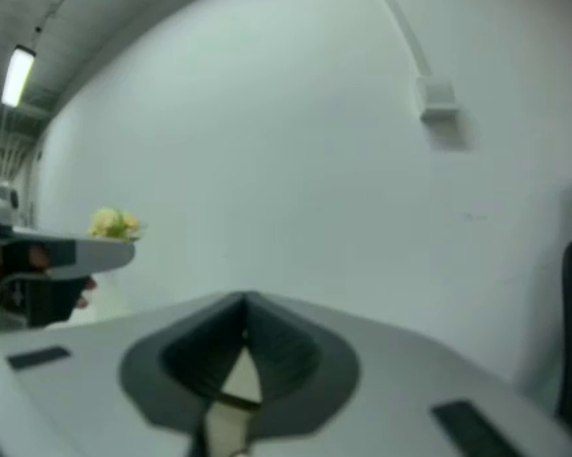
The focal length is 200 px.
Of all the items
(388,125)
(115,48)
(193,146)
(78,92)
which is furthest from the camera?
(78,92)

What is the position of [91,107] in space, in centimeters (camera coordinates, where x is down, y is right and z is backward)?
(-79.0, -128.4, -77.7)

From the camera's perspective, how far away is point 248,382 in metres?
0.312

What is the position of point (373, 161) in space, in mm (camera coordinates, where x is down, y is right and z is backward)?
(-140, 195, -414)

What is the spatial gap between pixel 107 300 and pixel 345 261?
22.70 inches

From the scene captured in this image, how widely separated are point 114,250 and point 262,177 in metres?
0.398

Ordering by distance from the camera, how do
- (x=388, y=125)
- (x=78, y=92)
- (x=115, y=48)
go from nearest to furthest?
1. (x=388, y=125)
2. (x=115, y=48)
3. (x=78, y=92)

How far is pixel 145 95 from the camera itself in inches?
23.80

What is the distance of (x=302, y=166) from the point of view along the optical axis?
45.5 centimetres

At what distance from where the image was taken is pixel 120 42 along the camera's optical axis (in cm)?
71.0

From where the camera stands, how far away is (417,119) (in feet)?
1.250

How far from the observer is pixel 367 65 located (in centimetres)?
39.5

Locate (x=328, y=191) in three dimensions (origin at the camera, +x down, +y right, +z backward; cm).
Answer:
(-8.0, 9.7, -44.3)

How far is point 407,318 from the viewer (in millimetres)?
409

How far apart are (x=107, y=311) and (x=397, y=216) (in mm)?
712

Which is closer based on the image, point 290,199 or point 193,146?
point 290,199

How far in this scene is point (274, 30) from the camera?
44.6cm

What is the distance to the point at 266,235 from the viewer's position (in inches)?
19.07

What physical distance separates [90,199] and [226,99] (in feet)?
3.070

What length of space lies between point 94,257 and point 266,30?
749mm

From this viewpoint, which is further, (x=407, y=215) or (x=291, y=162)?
(x=291, y=162)

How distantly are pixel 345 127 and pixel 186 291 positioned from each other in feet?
2.077
